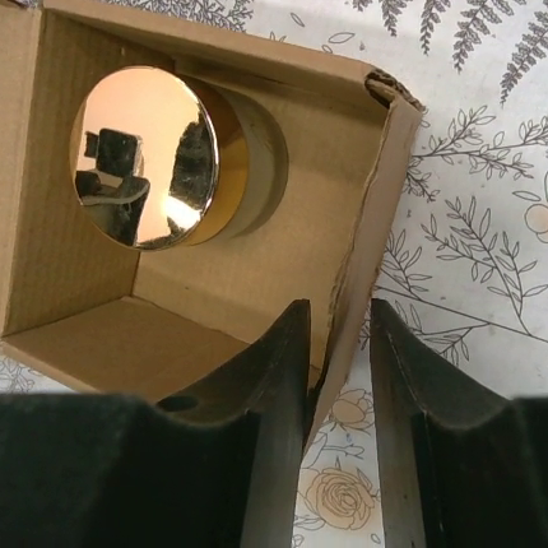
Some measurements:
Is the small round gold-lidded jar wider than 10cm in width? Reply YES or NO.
NO.
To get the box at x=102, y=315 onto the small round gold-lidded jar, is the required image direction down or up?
up
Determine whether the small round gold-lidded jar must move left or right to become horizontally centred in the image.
right
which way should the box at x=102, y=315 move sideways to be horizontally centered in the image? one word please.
right
